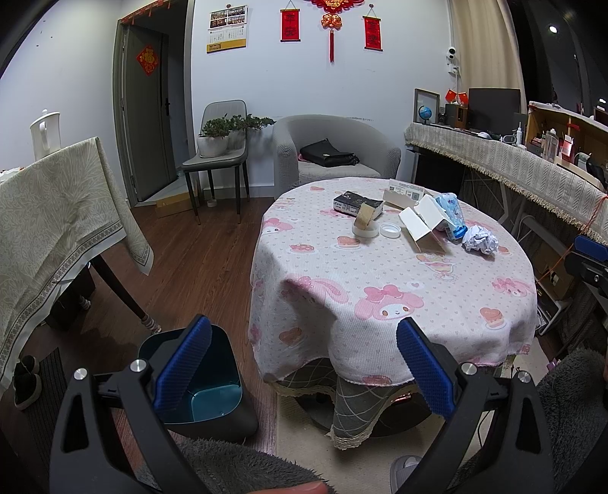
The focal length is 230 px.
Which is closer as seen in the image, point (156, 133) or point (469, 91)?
point (469, 91)

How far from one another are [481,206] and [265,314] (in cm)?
175.7

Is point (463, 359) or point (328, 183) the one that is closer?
point (463, 359)

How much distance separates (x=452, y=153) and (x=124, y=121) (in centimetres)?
271.5

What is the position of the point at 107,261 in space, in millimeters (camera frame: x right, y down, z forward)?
(-1270, 62, 1131)

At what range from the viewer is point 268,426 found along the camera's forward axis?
50.8 centimetres

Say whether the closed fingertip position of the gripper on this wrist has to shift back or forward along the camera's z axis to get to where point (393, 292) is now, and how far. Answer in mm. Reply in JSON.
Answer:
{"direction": "forward", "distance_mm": 94}

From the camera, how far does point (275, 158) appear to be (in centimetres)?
118.3

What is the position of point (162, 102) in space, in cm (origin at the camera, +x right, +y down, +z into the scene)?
(-164.8, -175.7, 195.1)

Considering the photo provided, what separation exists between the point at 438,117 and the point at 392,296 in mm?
1977

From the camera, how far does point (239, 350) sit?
0.725 metres

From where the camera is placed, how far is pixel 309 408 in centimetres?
45.2

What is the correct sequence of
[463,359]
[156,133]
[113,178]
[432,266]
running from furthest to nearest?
[156,133], [113,178], [432,266], [463,359]

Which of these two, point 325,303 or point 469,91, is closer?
point 325,303

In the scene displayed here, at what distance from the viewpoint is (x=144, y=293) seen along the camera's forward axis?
0.922 m

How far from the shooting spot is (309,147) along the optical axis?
147.8 cm

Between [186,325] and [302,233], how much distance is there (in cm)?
72.8

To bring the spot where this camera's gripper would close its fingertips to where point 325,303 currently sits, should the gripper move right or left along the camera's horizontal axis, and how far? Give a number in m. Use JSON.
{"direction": "right", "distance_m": 0.022}

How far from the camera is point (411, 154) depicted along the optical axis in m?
1.523

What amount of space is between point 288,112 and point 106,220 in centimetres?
151.4

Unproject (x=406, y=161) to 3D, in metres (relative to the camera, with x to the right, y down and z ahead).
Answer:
(0.827, -0.721, 1.625)

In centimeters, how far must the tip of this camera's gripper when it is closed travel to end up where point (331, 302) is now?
9.2

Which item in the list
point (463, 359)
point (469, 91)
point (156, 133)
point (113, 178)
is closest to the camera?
point (463, 359)

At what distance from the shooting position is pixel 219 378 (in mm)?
587

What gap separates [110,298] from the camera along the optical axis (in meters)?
0.870

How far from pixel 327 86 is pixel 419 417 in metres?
1.924

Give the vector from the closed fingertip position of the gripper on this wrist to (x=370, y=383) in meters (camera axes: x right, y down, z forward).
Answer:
(0.065, 0.090, 0.060)
